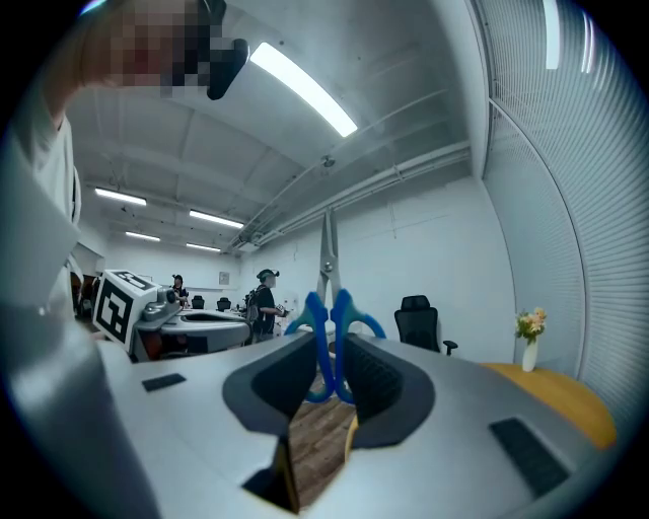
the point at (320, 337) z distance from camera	103 millimetres
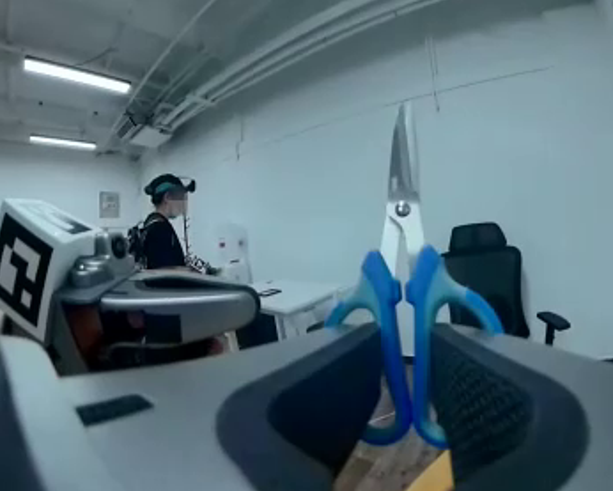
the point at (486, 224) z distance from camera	1386 millimetres
